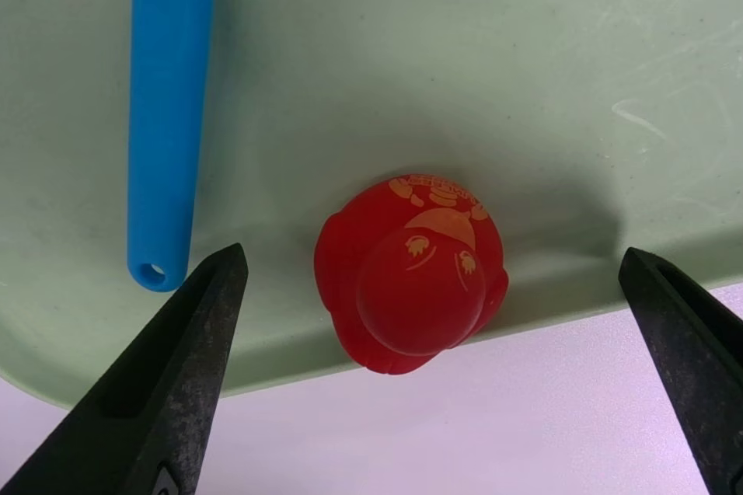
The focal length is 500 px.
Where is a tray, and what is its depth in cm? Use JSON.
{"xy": [668, 127], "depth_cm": 11.4}
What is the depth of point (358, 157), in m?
0.121
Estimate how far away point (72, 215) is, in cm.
13.4
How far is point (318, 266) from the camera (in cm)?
11.9
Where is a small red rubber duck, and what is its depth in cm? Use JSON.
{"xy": [409, 251], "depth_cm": 9.9}
